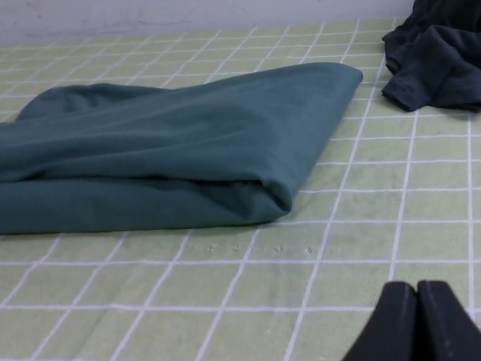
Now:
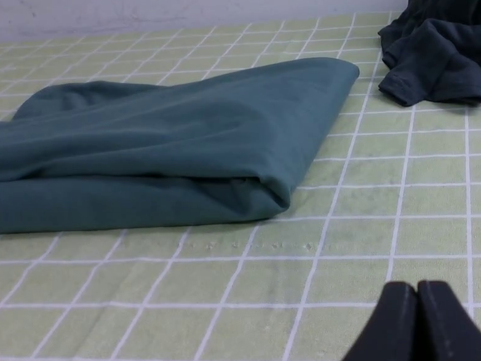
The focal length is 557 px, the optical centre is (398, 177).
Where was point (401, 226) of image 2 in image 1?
[402, 231]
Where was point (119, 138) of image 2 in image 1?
[122, 140]
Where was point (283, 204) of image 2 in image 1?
[285, 207]
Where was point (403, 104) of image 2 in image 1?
[406, 109]
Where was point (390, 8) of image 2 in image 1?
[394, 14]
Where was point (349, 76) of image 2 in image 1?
[352, 81]
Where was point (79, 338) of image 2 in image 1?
[79, 339]
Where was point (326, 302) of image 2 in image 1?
[327, 306]
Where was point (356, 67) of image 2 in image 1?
[360, 72]
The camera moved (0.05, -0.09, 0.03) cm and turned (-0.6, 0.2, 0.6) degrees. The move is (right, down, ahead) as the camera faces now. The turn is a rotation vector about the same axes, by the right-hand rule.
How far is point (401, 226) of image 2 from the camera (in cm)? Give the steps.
Match in image 1: (402, 231)
Lens distortion: small
With the camera's turn undone = (402, 231) rotated by (0.6, -0.2, -0.6) degrees = (401, 225)
Parallax in y = 225 - 226 = -1 px, too small to triangulate
Estimated depth ~ 37.1 cm
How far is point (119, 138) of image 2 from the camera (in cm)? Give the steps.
Match in image 1: (122, 140)
Lens distortion: small
With the camera's turn undone = (122, 140) rotated by (0.6, -0.2, -0.6) degrees = (119, 137)
Parallax in y = 137 - 138 = -1 px, too small to triangulate
Estimated depth ~ 40.3 cm
